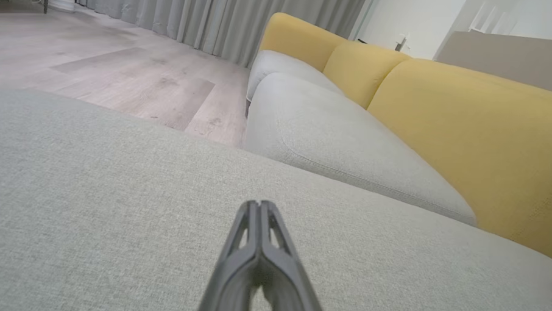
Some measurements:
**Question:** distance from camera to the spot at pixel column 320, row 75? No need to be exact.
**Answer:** 215 cm

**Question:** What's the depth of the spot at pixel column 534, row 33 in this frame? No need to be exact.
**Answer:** 155 cm

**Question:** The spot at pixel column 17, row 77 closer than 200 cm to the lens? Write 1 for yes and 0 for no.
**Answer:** 1

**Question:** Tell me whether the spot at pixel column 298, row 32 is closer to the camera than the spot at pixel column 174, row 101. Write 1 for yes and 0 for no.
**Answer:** 0

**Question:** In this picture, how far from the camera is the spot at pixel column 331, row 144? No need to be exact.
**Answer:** 70 cm

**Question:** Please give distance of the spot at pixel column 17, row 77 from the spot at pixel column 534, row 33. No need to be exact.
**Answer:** 238 cm

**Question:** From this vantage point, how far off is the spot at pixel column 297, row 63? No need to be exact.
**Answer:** 240 cm

